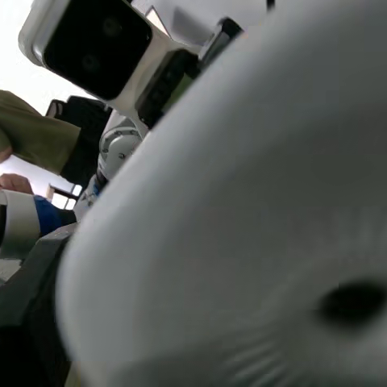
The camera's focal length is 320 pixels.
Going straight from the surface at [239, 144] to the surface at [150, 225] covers two centimetres.
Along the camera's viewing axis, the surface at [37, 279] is seven centimetres out.
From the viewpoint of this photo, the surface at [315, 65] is five centimetres away.
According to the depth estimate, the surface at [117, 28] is thirteen centimetres from the camera.
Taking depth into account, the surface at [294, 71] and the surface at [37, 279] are six centimetres apart.
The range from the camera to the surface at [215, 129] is five centimetres.
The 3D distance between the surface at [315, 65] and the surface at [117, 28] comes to eleven centimetres.
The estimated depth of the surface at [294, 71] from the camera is five centimetres.
